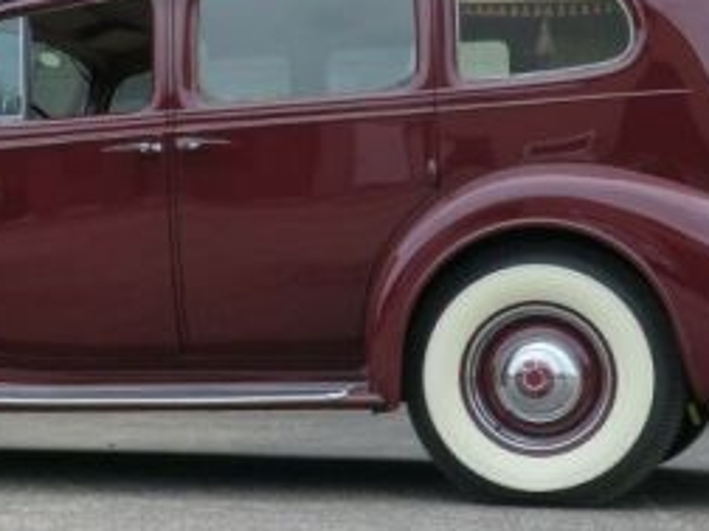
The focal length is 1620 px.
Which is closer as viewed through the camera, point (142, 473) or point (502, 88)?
point (502, 88)

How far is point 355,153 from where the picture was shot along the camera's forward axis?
5344mm

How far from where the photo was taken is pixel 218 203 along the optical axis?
5475 millimetres

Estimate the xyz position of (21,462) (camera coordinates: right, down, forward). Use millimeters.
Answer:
(-1371, 812, 6564)

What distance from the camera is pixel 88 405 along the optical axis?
5.45m

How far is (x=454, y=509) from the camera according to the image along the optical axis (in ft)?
16.5

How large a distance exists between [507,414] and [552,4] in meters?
1.34

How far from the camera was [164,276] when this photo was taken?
219 inches

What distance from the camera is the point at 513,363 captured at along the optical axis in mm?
5041

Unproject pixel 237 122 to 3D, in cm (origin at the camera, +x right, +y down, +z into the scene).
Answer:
(-40, -49, 549)

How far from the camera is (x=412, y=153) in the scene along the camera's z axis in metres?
5.28

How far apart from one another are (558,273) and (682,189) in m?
0.44

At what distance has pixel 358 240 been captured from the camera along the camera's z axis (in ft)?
17.5

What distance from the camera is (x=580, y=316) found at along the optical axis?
4982 millimetres

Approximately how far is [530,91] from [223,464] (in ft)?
7.44

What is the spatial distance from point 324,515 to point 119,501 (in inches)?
28.4

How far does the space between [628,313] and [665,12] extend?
0.97 metres

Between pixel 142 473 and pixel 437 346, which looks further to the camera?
pixel 142 473

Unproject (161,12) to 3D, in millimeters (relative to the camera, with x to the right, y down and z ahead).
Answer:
(-685, -901, 5740)

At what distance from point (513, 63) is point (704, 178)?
730 millimetres
